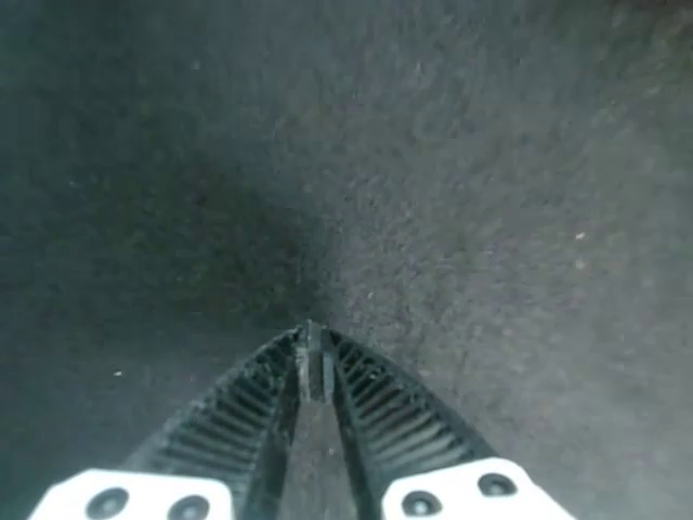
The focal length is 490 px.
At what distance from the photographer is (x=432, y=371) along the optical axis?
5.72 inches

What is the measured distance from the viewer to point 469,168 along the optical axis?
14.2cm

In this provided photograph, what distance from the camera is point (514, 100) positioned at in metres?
0.14

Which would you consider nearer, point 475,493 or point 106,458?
point 475,493

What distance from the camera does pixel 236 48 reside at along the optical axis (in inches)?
5.33

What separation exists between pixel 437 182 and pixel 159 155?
0.08 m

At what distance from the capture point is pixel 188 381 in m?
0.14

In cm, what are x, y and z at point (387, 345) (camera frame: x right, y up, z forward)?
(0.7, -2.5, 14.4)

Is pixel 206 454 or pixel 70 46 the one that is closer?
pixel 206 454

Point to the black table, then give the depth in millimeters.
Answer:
(162,195), 137 millimeters

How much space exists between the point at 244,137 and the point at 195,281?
43 mm

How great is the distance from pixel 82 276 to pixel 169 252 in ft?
0.08

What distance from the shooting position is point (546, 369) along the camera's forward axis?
0.15 m

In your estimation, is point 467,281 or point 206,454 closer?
point 206,454

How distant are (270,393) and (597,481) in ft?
0.37

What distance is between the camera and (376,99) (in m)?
0.14

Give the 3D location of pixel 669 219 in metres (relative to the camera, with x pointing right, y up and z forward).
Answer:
(0.092, 0.012, 0.147)

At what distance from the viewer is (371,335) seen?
0.14 meters
